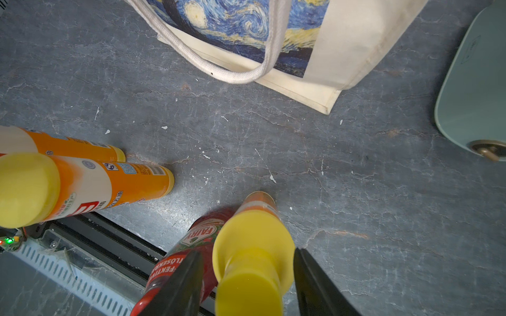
**Question:** Q: in the tool frame, how should the end effector translate to align with the orange yellow-capped bottle at (50,187)?
(A) 15.1 centimetres to the left; 0.9 centimetres up (B) 15.1 centimetres to the right; 0.9 centimetres up
**Answer:** (A) 15.1 centimetres to the left; 0.9 centimetres up

**Question:** Looking down the gripper's axis, how far ahead of the tips is the orange yellow-capped bottle at (50,187)?
(A) 2.2 centimetres (B) 4.7 centimetres
**Answer:** (B) 4.7 centimetres

